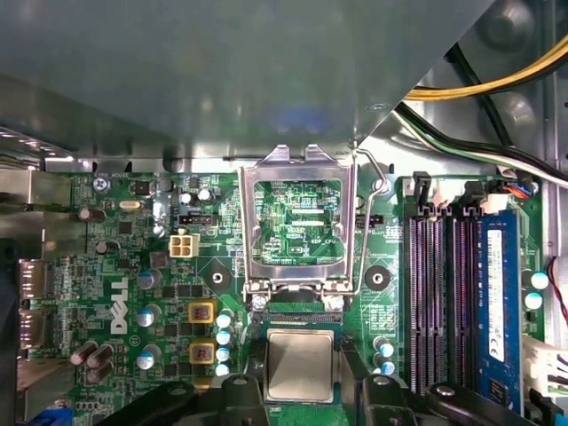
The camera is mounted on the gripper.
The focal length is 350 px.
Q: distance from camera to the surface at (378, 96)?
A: 93 millimetres, roughly.
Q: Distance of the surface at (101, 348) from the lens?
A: I'd say 160 millimetres.
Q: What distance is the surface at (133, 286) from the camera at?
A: Somewhere near 165 millimetres.
